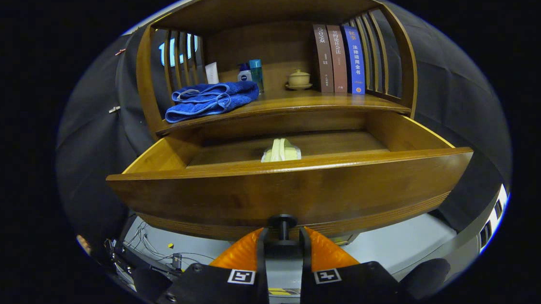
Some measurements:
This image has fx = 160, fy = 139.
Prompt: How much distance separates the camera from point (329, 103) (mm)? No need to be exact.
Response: Approx. 247 millimetres

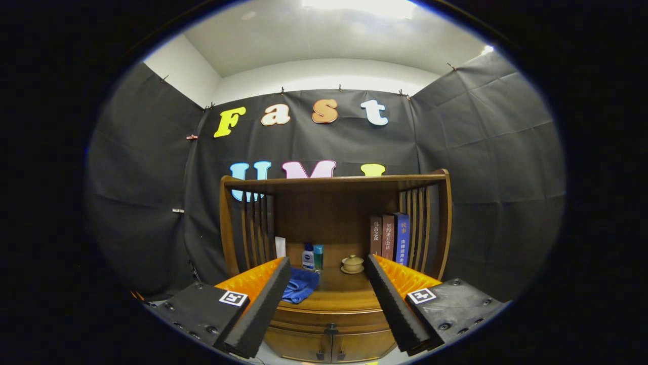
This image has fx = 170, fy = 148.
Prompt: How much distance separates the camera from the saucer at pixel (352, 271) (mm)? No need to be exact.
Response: Approx. 542 millimetres

